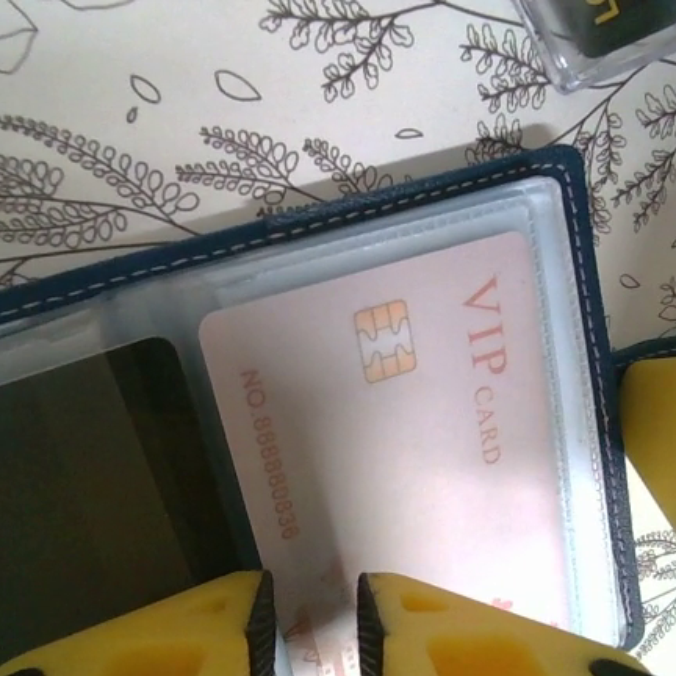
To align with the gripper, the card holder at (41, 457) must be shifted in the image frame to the right.
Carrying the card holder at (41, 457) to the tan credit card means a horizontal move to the right in the frame.
